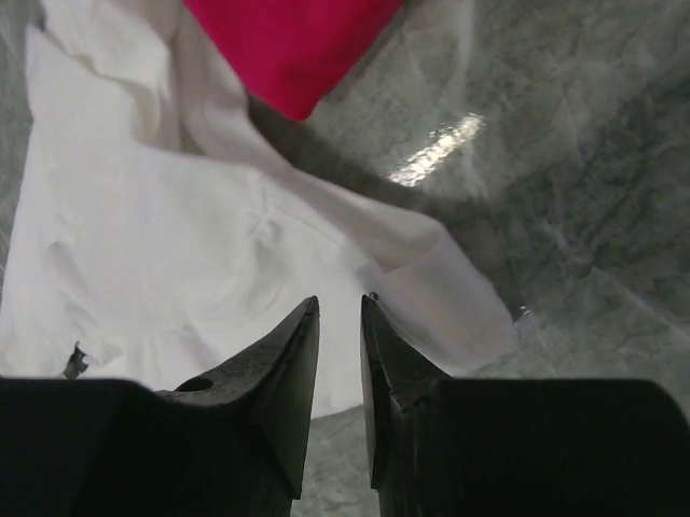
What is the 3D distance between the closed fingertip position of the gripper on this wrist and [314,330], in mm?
12

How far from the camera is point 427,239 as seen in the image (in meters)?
0.149

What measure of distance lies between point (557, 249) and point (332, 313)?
0.309 ft

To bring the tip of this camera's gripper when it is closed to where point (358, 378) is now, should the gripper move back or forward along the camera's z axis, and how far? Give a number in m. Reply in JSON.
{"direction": "forward", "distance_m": 0.045}

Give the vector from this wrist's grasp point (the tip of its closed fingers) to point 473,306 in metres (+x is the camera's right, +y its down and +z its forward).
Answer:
(0.047, -0.001, -0.003)

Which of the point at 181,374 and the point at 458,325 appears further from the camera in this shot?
the point at 181,374

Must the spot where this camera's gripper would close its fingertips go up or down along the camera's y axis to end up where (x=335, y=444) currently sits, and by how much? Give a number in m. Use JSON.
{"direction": "down", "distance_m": 0.085}

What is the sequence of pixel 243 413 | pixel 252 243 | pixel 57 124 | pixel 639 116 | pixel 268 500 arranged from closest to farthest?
pixel 243 413 → pixel 268 500 → pixel 639 116 → pixel 252 243 → pixel 57 124

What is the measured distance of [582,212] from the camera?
0.121 meters

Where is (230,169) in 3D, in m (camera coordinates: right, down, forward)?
(-0.050, -0.035, 0.171)

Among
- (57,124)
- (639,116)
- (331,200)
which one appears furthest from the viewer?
(57,124)

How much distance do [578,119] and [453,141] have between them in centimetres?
3.6

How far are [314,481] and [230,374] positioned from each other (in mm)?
211

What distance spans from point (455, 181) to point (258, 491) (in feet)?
0.344

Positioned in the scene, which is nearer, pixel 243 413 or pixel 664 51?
pixel 243 413

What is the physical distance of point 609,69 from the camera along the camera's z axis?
0.105 m

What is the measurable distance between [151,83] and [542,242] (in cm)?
17.1

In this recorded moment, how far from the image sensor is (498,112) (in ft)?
0.404

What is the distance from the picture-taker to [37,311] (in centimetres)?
38.1

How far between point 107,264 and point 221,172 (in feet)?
0.483

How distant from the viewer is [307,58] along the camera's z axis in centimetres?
12.2

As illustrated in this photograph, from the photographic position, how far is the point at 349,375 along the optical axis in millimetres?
196

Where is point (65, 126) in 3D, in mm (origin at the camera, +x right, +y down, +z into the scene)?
(-160, -72, 233)

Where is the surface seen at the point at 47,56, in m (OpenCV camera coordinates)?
(-0.157, -0.103, 0.214)

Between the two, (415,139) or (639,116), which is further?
(415,139)

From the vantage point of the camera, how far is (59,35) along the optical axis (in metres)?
0.208

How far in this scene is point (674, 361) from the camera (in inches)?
4.85
